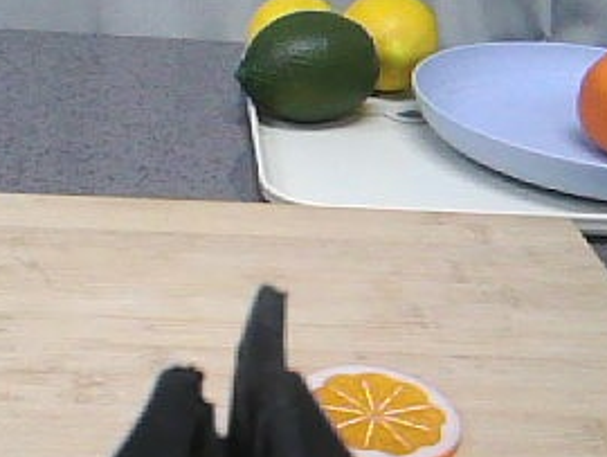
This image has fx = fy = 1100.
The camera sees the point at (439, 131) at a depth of 63.9 centimetres.
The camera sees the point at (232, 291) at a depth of 46.0 centimetres.
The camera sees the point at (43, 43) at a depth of 79.8 centimetres.
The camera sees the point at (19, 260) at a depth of 46.6 centimetres.
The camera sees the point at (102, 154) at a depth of 62.3 centimetres.
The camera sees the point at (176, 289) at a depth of 45.7 centimetres.
